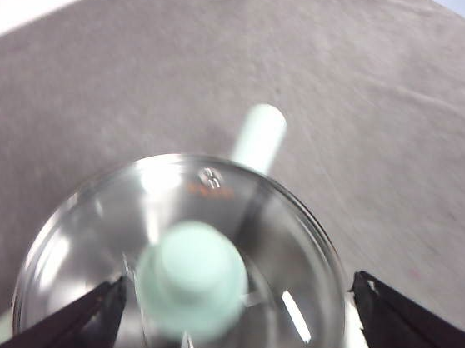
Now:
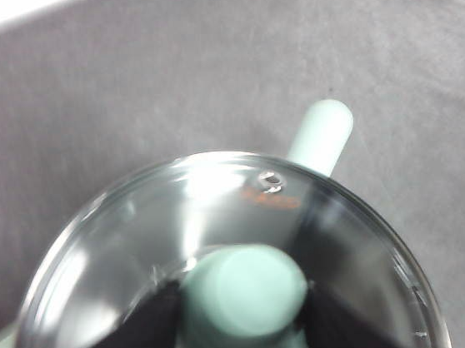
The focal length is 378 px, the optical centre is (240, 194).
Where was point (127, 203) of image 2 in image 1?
[95, 202]
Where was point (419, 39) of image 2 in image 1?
[356, 39]
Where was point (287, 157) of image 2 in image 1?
[229, 156]
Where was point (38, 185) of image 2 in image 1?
[16, 195]
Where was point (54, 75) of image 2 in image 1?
[22, 94]
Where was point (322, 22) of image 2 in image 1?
[267, 28]
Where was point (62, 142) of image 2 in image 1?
[35, 155]
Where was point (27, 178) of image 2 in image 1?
[6, 190]
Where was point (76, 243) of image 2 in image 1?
[54, 234]
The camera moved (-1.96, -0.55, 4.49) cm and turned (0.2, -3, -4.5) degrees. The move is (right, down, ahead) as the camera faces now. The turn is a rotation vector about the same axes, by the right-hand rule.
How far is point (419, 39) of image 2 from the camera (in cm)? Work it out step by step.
Match in image 1: (356, 39)
Lens distortion: small
Corrected for the turn = (356, 39) rotated by (-0.2, 3, 4.5) degrees = (390, 48)
Disparity in x = 390 − 419 = -29 px
Pixels from centre = 390 − 240 = 150 px
Depth = (focal length × move right − pixels from centre × move ahead) ÷ disparity = (378 × (-1.96) − 150 × 4.49) ÷ (-29) = (-740.88 − 673.5) ÷ (-29) = -1414.38 ÷ (-29) = 48.8 cm
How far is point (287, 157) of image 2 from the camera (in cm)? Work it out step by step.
Match in image 1: (229, 156)
Lens distortion: small
Corrected for the turn = (229, 156) rotated by (-0.2, 3, 4.5) degrees = (252, 157)
Disparity in x = 252 − 287 = -35 px
Pixels from centre = 252 − 240 = 12 px
Depth = (focal length × move right − pixels from centre × move ahead) ÷ disparity = (378 × (-1.96) − 12 × 4.49) ÷ (-35) = (-740.88 − 53.88) ÷ (-35) = -794.76 ÷ (-35) = 22.7 cm
